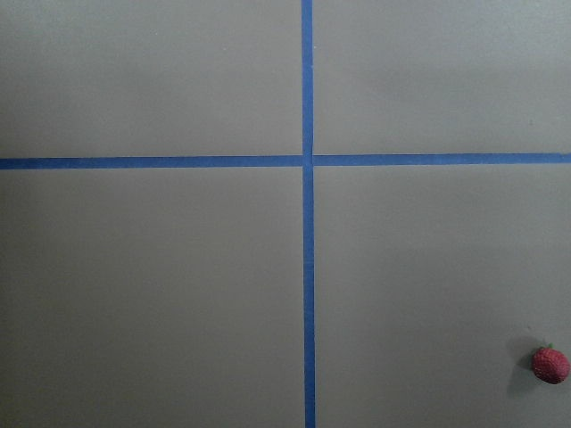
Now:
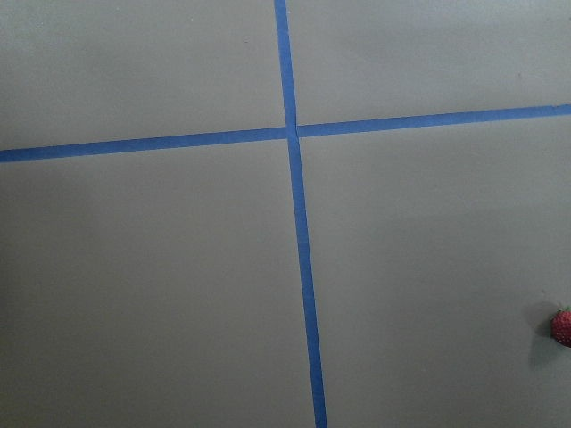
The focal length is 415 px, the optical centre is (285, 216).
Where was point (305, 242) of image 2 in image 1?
[310, 263]
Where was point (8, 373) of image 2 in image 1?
[41, 353]
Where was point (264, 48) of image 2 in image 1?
[288, 80]
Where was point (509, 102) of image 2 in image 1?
[518, 147]
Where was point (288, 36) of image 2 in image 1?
[312, 69]
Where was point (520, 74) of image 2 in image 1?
[532, 121]
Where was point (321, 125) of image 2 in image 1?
[335, 156]
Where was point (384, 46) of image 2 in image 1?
[403, 85]
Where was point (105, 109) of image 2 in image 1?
[139, 127]
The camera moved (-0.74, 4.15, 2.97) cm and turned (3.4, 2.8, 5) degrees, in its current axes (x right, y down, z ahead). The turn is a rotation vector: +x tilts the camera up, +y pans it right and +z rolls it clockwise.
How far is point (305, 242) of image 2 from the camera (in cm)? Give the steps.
Match in image 1: (310, 263)
Lens distortion: small
With the camera's turn undone = (310, 263) rotated by (-3.4, -2.8, -5) degrees = (295, 286)
Disparity in y = 286 − 242 = 44 px
Pixels from centre = 286 − 216 = 70 px
Depth = (focal length × move down − pixels from centre × move ahead) ÷ disparity = (415 × 4.15 − 70 × 2.97) ÷ 44 = (1722.25 − 207.9) ÷ 44 = 1514.35 ÷ 44 = 34.4 cm
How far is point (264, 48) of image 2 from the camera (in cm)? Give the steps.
Match in image 1: (288, 80)
Lens distortion: small
With the camera's turn undone = (288, 80) rotated by (-3.4, -2.8, -5) degrees = (257, 108)
Disparity in y = 108 − 48 = 60 px
Pixels from centre = 108 − 216 = -108 px
Depth = (focal length × move down − pixels from centre × move ahead) ÷ disparity = (415 × 4.15 − (-108) × 2.97) ÷ 60 = (1722.25 − (-320.76)) ÷ 60 = 2043.01 ÷ 60 = 34.1 cm
